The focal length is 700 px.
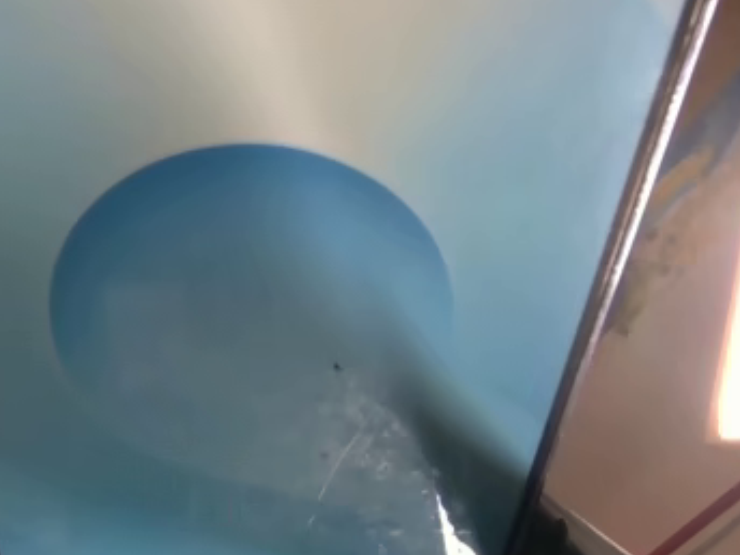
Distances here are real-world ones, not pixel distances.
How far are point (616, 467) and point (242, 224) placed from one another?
236.6cm

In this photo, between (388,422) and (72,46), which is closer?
(72,46)

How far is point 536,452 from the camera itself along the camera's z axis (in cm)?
8.9

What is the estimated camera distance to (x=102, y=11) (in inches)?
2.37

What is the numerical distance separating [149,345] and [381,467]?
0.03 m

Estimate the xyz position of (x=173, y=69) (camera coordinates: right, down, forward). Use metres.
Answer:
(-0.019, -0.020, 0.064)

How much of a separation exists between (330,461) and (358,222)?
31mm

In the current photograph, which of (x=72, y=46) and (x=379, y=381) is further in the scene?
(x=379, y=381)

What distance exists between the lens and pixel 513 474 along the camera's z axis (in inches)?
3.54

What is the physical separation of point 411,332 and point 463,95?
26mm

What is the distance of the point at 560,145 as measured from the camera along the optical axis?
7.2cm

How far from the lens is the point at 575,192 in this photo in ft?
0.24

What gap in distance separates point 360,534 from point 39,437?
0.141ft

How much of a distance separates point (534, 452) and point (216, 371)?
0.131ft

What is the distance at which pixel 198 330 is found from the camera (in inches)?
2.99

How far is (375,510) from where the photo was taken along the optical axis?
0.297ft

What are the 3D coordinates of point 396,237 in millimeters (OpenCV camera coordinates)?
(2, -4, 74)

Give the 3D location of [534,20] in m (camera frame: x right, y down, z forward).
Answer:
(0.015, -0.023, 0.066)

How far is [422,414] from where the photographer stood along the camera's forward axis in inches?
3.33

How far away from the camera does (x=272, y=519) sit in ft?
0.29
